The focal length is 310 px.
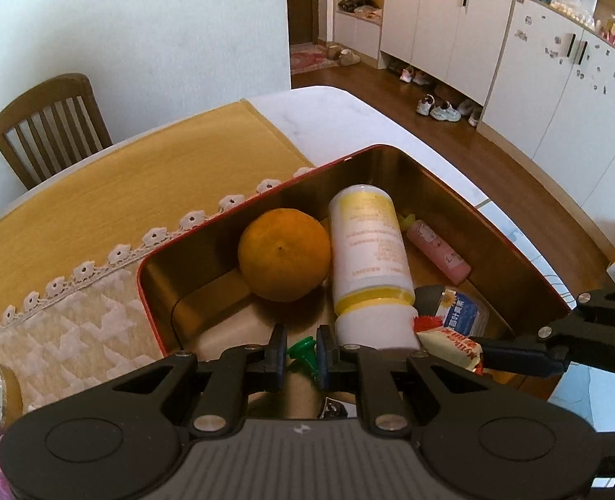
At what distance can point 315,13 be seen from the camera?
2.211 meters

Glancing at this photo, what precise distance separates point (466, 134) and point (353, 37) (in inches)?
53.01

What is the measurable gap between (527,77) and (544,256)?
0.947 m

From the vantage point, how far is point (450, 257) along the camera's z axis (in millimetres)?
191

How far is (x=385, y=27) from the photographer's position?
1808 mm

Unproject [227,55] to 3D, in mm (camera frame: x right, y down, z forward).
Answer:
(-268, -667, 879)

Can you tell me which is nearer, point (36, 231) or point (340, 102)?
point (36, 231)

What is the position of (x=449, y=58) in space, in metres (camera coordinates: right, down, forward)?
(0.895, -1.212, 1.523)

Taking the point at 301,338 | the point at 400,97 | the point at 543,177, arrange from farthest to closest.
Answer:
1. the point at 400,97
2. the point at 543,177
3. the point at 301,338

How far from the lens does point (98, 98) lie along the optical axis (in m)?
0.731

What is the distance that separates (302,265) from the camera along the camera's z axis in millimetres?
158

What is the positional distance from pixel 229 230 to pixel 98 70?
3.090ft

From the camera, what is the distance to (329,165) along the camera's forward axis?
0.614 feet

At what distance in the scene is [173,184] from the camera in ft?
0.879

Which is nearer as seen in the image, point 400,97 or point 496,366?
point 496,366

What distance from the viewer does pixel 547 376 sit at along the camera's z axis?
9.7cm

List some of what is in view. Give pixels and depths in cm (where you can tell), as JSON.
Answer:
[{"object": "pink tube", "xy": [438, 253], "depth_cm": 19.6}, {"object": "round blue-labelled pack", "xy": [461, 309], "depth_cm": 16.0}, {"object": "yellow cloth", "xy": [139, 181], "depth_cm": 27.3}, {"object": "lace-edged white mat", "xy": [77, 322]}]
